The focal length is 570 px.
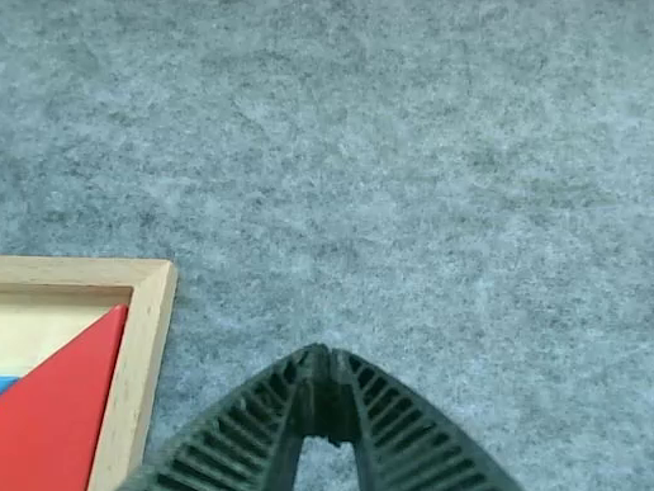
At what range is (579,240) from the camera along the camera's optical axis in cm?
18.0

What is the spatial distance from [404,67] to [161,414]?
5.84 inches

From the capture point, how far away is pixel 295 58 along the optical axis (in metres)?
0.224

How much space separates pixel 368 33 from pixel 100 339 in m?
0.149

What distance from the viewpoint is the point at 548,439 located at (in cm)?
15.5

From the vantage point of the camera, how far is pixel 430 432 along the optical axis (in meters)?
0.095

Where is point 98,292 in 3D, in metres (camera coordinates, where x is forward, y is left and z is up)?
(0.181, 0.070, -0.014)

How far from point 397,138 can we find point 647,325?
10.1 centimetres

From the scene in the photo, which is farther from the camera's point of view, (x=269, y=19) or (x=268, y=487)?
(x=269, y=19)

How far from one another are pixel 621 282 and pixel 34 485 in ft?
0.575

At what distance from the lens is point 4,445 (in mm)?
157

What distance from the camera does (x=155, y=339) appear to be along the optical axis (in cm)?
17.0

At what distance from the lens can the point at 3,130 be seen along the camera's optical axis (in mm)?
217

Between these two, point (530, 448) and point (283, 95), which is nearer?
point (530, 448)

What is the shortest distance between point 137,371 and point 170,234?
49 millimetres

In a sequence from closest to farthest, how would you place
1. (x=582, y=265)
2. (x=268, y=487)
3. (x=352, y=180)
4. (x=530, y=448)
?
(x=268, y=487), (x=530, y=448), (x=582, y=265), (x=352, y=180)

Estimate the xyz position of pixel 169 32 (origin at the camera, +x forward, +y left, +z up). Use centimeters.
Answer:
(23.5, 6.3, 8.5)

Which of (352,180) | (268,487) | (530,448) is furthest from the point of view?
(352,180)

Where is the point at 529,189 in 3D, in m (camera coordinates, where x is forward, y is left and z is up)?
(0.190, -0.068, 0.019)

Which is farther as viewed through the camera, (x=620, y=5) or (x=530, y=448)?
(x=620, y=5)

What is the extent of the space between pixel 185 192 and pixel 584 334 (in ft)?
0.451

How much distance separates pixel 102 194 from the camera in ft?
0.663

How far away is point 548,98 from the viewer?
20.7 cm
